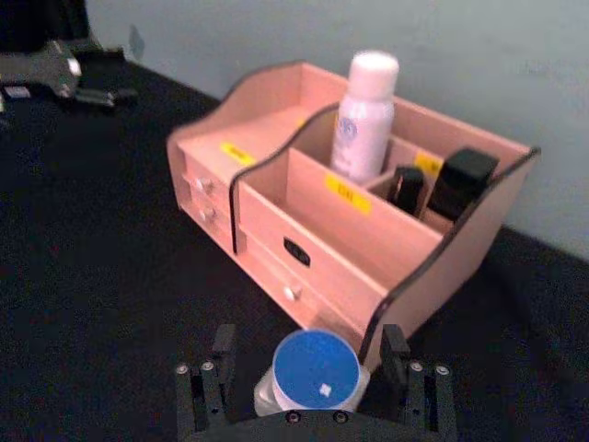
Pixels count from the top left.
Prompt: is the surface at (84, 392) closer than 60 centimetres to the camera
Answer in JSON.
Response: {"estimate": true}

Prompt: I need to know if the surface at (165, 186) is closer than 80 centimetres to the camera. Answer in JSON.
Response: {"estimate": true}

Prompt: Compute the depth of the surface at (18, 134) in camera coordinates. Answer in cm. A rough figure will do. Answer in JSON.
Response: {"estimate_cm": 55}

